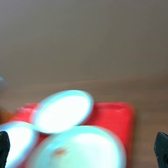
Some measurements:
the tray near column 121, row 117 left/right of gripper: Right.
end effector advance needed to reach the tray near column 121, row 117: 24.4 centimeters.
